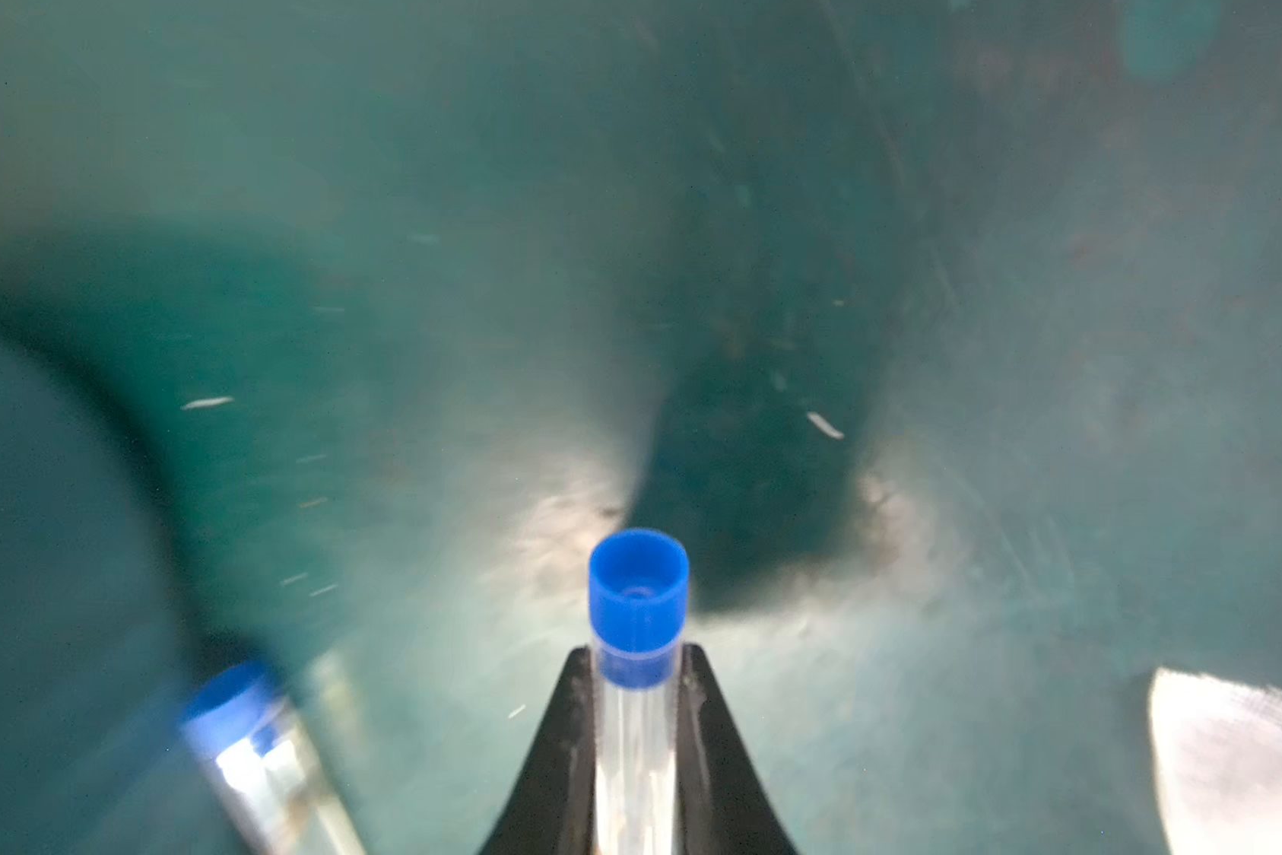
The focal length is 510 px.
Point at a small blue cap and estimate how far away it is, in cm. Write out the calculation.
Location: (234, 704)
Opposite edges: (211, 680), (246, 737)
Size in pixels = √((246 - 211)² + (737 - 680)²) = 67 px
Real size ≈ 1.6 cm
Depth = focal length × real size / size in pixels = 510 × 1.6 / 67 = 12.2 cm
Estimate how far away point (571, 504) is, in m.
0.10
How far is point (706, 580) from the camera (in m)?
0.10
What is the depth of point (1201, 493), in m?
0.08
